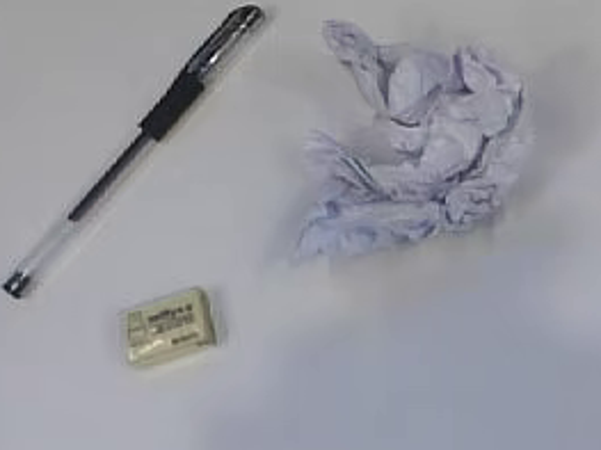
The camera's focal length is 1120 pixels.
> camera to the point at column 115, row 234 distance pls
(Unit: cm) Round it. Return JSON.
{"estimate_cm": 45}
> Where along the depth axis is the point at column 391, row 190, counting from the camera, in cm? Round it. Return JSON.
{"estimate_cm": 40}
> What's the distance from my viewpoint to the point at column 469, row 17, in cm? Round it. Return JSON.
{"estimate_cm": 44}
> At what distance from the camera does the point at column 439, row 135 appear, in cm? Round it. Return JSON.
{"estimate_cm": 40}
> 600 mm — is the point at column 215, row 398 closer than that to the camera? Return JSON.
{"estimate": true}
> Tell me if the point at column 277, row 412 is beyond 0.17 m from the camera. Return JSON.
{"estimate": true}
